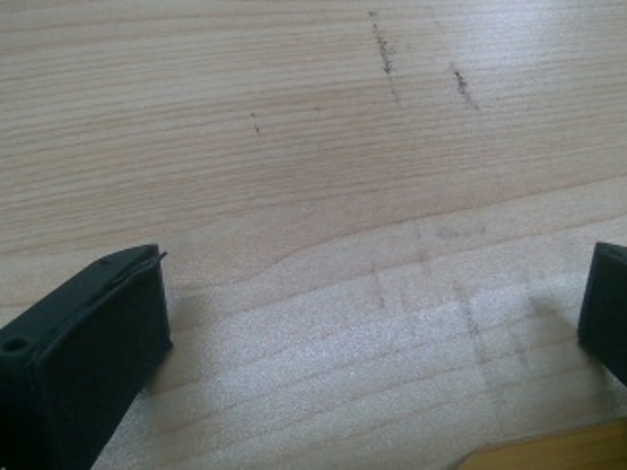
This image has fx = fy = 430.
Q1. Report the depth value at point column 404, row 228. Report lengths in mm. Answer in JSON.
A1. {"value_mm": 109}

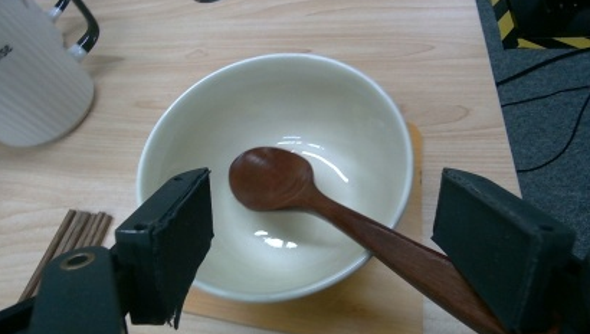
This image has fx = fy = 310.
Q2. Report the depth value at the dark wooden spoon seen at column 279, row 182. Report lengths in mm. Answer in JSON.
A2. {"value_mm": 157}

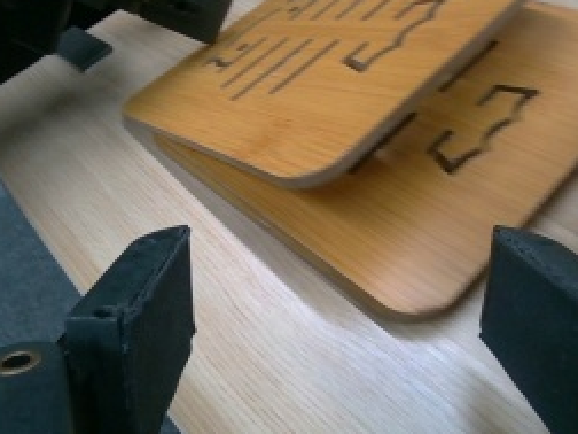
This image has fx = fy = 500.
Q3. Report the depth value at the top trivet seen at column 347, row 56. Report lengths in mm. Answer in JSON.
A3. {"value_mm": 164}

